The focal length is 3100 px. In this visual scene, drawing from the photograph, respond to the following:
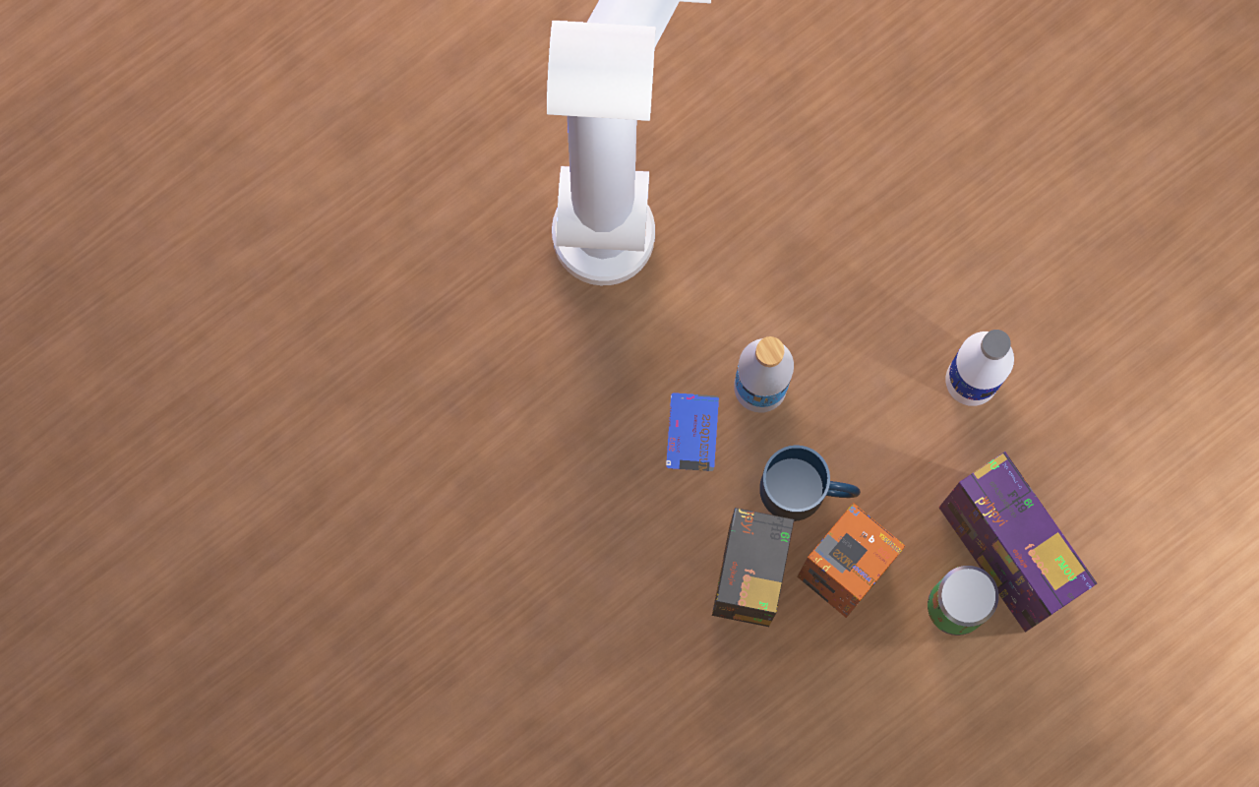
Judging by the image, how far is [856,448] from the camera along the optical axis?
11.435 feet

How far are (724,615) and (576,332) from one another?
1.197ft

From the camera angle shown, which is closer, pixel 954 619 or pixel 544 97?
pixel 954 619

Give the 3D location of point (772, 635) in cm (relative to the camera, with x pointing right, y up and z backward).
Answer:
(15.9, -26.9, -345.1)

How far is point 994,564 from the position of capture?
11.040 feet

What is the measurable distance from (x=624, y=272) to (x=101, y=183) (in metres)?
0.607

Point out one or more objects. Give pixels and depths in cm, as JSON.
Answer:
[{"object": "can", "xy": [963, 600], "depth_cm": 333.6}, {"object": "mug", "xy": [799, 483], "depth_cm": 347.5}]

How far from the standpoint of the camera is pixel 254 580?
345.9 centimetres

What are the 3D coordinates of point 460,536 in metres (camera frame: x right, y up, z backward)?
(-0.189, -0.160, -3.468)

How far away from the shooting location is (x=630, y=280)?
351.6cm

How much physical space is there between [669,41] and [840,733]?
32.03 inches

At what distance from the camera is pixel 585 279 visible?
349.7 cm

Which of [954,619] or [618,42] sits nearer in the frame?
[618,42]

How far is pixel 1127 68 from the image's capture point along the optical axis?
3.558 m

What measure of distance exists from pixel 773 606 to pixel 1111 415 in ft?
1.590

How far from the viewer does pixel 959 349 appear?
3387mm

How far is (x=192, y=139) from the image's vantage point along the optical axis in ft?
11.617
